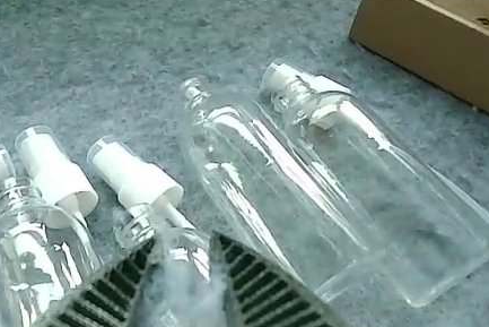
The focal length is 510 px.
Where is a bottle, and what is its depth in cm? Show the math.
Pixel: (441, 240)
Edge pixels: (287, 66), (461, 277)
Apparent span = sqrt((461 - 287)^2 + (277 - 66)^2) = 273 px
True span ≈ 12.7 cm
Distance from the camera = focal length * true span / apparent span = 510 * 12.7 / 273 = 23.7 cm
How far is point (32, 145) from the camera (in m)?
0.22
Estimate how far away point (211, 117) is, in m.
0.22
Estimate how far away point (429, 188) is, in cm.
24.3
